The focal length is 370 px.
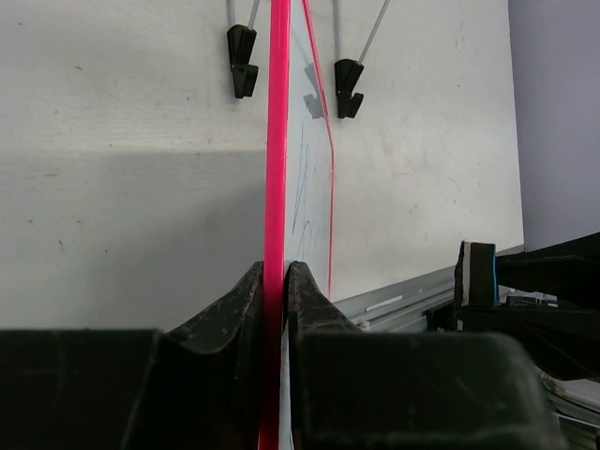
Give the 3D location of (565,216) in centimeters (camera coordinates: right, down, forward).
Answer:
(54.3, -2.5, 72.5)

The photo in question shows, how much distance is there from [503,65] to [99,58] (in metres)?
0.709

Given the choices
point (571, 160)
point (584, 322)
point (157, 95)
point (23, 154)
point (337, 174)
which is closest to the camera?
point (584, 322)

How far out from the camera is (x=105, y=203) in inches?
12.77

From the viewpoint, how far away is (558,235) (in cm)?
74.1

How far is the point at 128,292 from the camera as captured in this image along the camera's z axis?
0.337 meters

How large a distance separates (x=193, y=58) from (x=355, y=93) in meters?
0.195

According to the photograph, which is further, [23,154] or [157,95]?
[157,95]

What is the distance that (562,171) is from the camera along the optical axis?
0.719m

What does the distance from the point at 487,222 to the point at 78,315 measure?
0.652 m

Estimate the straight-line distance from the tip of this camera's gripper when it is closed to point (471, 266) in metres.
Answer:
0.134

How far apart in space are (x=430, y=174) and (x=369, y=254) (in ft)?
0.585

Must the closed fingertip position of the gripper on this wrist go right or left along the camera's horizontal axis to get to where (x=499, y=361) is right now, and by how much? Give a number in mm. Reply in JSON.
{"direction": "right", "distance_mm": 24}

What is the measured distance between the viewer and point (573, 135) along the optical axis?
0.696 metres

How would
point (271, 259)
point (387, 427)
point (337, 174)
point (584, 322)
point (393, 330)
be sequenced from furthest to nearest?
point (393, 330) → point (337, 174) → point (584, 322) → point (271, 259) → point (387, 427)

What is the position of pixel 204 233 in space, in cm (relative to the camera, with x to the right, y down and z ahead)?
(-9.0, 0.5, 37.6)

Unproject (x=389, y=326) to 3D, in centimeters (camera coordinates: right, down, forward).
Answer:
(13.9, 14.2, 53.0)

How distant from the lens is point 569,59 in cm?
68.4

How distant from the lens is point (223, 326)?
8.2 cm

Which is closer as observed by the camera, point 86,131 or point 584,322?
point 584,322

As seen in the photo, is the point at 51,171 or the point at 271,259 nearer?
the point at 271,259

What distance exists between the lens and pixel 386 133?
52.2 centimetres

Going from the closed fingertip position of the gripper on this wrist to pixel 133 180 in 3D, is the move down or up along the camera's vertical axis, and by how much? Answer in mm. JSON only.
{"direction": "up", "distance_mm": 61}

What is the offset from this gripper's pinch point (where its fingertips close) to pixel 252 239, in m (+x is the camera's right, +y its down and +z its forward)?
(-0.039, -0.005, 0.256)

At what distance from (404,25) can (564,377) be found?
19.89 inches

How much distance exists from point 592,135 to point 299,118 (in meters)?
0.772

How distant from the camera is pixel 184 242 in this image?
14.32 inches
